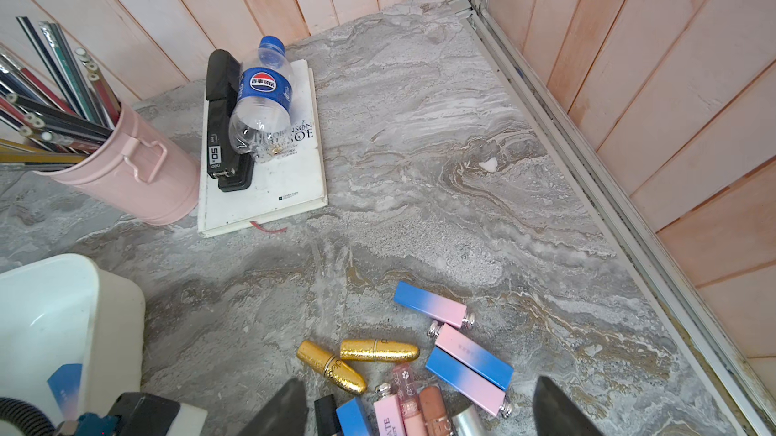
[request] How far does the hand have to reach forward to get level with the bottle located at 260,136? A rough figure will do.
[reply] 28 cm
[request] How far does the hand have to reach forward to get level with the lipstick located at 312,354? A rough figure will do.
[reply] 14 cm
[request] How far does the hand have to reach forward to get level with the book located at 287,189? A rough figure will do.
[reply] 28 cm
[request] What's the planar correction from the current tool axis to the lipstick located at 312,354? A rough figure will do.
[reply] Left: 10 cm and down: 15 cm
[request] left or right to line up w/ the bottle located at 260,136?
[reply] Left
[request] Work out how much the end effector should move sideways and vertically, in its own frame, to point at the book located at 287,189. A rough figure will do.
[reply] Left: 16 cm and down: 4 cm
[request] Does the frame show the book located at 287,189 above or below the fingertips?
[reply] Above
